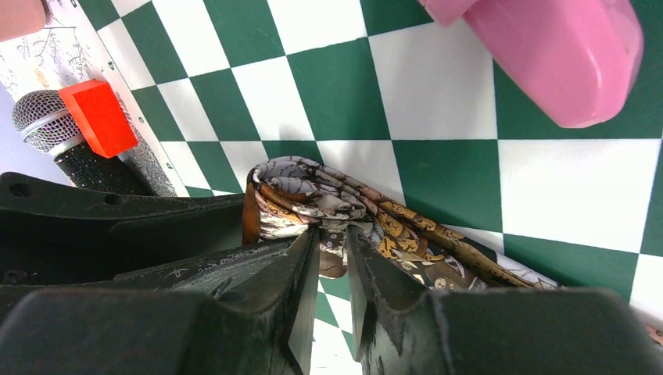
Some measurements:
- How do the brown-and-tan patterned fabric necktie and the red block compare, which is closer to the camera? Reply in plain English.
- Of the brown-and-tan patterned fabric necktie and the red block, nearest the camera position is the brown-and-tan patterned fabric necktie.
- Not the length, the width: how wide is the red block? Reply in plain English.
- In reality, the red block is 1.2 in wide.
